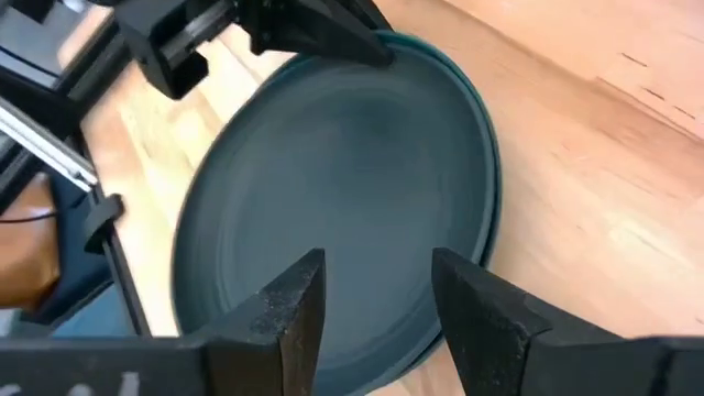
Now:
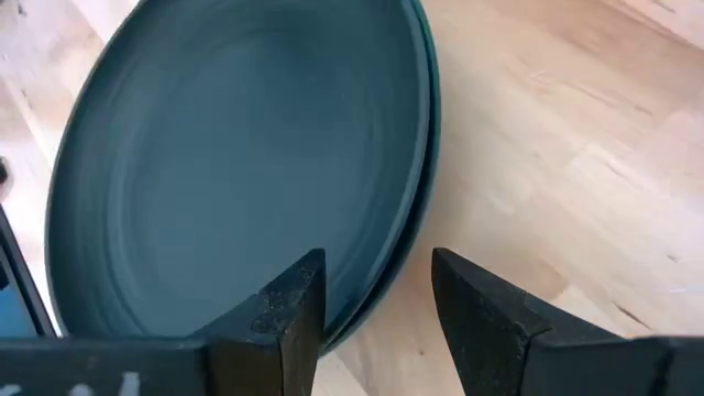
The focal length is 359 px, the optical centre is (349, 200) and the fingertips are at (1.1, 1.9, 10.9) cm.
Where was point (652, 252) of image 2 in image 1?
[682, 314]
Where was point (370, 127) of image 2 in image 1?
[443, 197]
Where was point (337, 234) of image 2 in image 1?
[407, 288]
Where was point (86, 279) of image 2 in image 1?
[202, 303]
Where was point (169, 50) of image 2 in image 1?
[276, 128]
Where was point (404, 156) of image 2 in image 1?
[473, 222]
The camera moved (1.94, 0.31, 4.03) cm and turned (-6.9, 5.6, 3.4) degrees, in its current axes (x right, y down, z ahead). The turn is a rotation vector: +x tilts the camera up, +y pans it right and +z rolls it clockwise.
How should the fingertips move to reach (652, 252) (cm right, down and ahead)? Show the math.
Same point in image 1: (682, 314)
Lens distortion: small
Without the rotation = (682, 314) rotated by (6.9, -5.6, -3.4) degrees = (619, 244)
Shift in x = 619 - 652 = -33 px
Pixels from centre = 619 - 349 = 270 px
Depth = (focal length · move right - pixels from centre · move ahead) / shift = (359 · 1.94 - 270 · 4.03) / (-33) = (696.46 - 1088.1) / (-33) = -391.64 / (-33) = 11.9 cm
Right of the camera ≈ 10.2 cm
Down from the camera ≈ 1.7 cm
From the fingertips = (right, down, depth) - fingertips = (10.2, 1.7, 11.9) - (1.1, 1.9, 10.9) = (9.1, -0.2, 1.0) cm
Between the fingers? no
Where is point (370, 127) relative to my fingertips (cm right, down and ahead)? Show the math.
Same point in image 1: (443, 197)
Lens distortion: small
Without the rotation = (443, 197) rotated by (6.9, -5.6, -3.4) degrees = (405, 150)
Shift in x = 405 - 370 = 35 px
Pixels from centre = 405 - 349 = 56 px
Depth = (focal length · move right - pixels from centre · move ahead) / shift = (359 · 1.94 - 56 · 4.03) / 35 = (696.46 - 225.68) / 35 = 470.78 / 35 = 13.5 cm
Right of the camera = (x - centre x) · depth / focal length = (370 - 349) · 13.5 / 359 = 0.8 cm
Down from the camera = (y - centre y) · depth / focal length = (127 - 200) · 13.5 / 359 = -2.7 cm
From the fingertips = (right, down, depth) - fingertips = (0.8, -2.7, 13.5) - (1.1, 1.9, 10.9) = (-0.3, -4.6, 2.6) cm
Between the fingers? no
